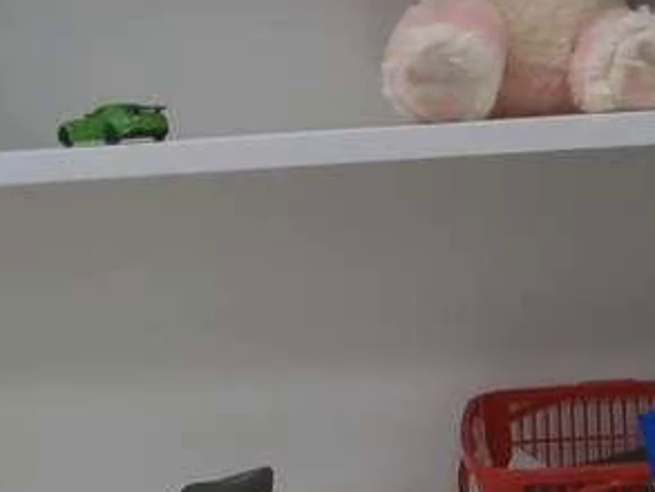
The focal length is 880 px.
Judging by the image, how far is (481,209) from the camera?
72.4 centimetres

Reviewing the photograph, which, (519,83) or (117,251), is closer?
(519,83)

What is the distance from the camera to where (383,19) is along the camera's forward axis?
71.3cm

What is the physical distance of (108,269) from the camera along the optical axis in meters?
0.781

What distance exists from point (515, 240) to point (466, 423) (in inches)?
6.28

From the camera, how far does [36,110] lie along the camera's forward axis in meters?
0.769

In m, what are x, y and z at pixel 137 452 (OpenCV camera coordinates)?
(-0.167, 0.185, 0.803)

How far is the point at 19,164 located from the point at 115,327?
0.947ft

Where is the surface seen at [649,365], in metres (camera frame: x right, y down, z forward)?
(0.275, 0.102, 0.723)

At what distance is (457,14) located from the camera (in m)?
0.518

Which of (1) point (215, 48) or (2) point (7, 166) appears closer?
(2) point (7, 166)

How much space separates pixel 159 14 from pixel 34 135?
0.483ft

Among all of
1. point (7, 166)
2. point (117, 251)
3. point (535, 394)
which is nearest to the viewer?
point (7, 166)

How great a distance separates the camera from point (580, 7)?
0.552 meters

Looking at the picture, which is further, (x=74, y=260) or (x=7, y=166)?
(x=74, y=260)

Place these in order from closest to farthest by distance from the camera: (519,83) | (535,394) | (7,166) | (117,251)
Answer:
(7,166) → (519,83) → (535,394) → (117,251)

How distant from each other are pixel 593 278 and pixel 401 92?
0.293 metres

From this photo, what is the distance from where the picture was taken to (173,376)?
2.580 ft

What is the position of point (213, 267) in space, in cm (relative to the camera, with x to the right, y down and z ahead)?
(-9.4, 1.9, 76.6)

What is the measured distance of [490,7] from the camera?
0.544 meters

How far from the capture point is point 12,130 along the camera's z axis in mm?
775

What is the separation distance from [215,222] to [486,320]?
0.796 feet

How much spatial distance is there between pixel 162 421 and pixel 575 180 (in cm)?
41.5
